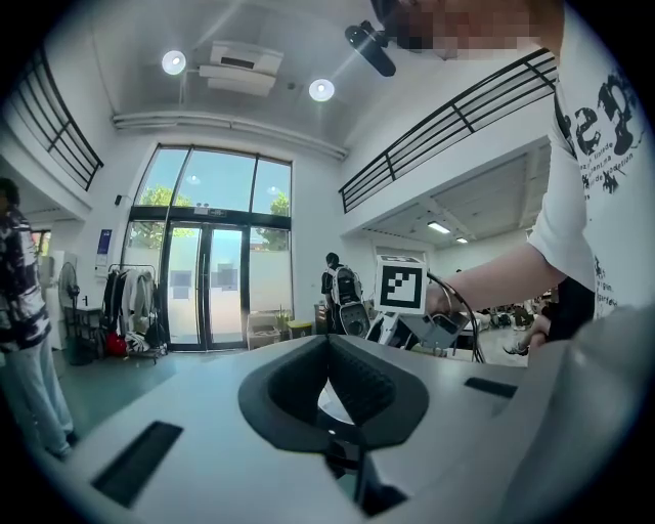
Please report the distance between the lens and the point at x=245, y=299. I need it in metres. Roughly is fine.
3.00 m, roughly.

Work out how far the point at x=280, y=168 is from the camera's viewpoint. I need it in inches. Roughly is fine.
Roughly 157 in.

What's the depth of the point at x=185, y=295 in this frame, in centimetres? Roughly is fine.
Approximately 242 cm.

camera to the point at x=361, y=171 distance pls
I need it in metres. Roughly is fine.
I'd say 3.69 m.

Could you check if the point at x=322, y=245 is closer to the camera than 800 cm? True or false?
True.

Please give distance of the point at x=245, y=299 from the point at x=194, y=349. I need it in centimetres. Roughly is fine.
Close to 152 cm.

